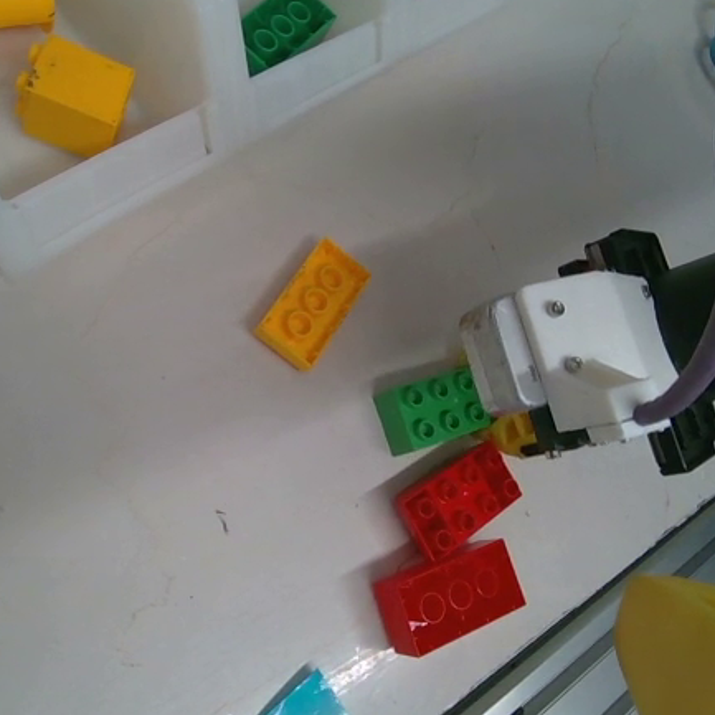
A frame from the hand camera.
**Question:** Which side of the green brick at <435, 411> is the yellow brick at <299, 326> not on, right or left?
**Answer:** Right.

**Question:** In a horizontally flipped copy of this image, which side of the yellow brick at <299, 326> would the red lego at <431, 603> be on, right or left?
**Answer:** Left.

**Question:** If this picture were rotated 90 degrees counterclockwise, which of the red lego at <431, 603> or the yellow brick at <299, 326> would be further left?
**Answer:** The yellow brick.

